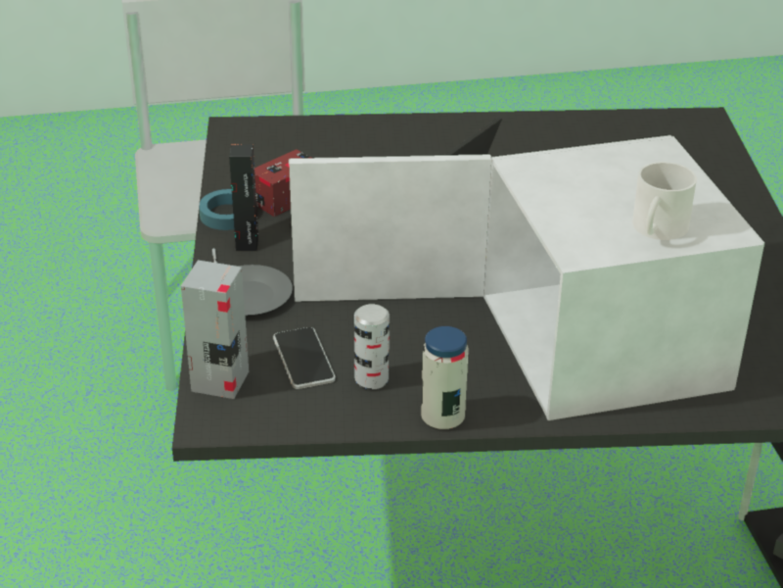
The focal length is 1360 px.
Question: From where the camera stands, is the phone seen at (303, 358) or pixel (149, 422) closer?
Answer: the phone seen at (303, 358)

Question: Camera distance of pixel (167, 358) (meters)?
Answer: 3.27 metres

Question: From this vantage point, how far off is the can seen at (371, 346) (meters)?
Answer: 2.08 metres

